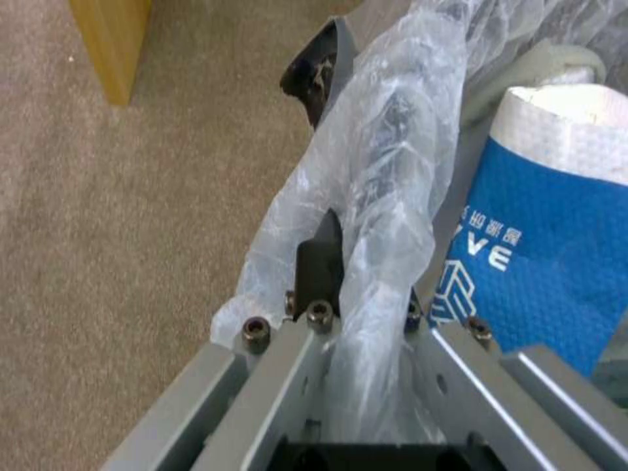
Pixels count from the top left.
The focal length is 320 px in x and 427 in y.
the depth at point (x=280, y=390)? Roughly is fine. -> Looks like 0.07 meters.
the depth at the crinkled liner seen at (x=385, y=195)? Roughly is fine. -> Looks like 0.11 meters.
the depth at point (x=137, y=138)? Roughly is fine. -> Looks like 0.44 meters.
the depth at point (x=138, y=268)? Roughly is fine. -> Looks like 0.39 meters.
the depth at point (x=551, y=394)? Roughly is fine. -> Looks like 0.07 meters.
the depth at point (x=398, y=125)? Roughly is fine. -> Looks like 0.11 meters.
